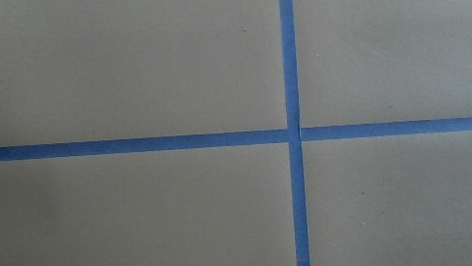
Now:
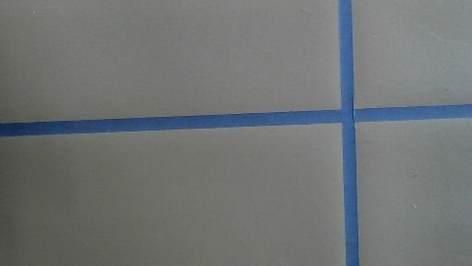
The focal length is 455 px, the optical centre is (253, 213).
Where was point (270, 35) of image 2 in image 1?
[213, 56]
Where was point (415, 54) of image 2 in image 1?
[359, 72]
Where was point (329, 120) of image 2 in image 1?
[276, 139]
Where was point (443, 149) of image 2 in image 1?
[389, 166]
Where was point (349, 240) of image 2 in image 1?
[300, 260]
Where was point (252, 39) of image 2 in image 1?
[194, 60]
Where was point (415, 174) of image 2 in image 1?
[363, 191]
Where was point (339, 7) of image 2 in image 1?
[281, 26]
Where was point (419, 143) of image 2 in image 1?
[366, 161]
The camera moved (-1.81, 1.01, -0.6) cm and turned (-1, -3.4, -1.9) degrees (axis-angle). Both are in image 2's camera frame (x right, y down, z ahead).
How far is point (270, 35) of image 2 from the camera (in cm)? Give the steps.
In image 1: (213, 56)
Lens distortion: small
With the camera's turn undone = (213, 56) rotated by (1, 3.4, 1.9) degrees = (245, 47)
Disparity in x = 245 - 270 = -25 px
Pixels from centre = 245 - 253 = -8 px
Depth = (focal length * move right - pixels from centre * move ahead) / disparity = (455 * (-1.81) - (-8) * (-0.6)) / (-25) = (-823.55 - 4.8) / (-25) = -828.35 / (-25) = 33.1 cm
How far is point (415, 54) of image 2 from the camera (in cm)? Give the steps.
In image 1: (359, 72)
Lens distortion: small
With the camera's turn undone = (359, 72) rotated by (1, 3.4, 1.9) degrees = (393, 65)
Disparity in x = 393 - 415 = -22 px
Pixels from centre = 393 - 253 = 140 px
Depth = (focal length * move right - pixels from centre * move ahead) / disparity = (455 * (-1.81) - 140 * (-0.6)) / (-22) = (-823.55 - (-84)) / (-22) = -739.55 / (-22) = 33.6 cm
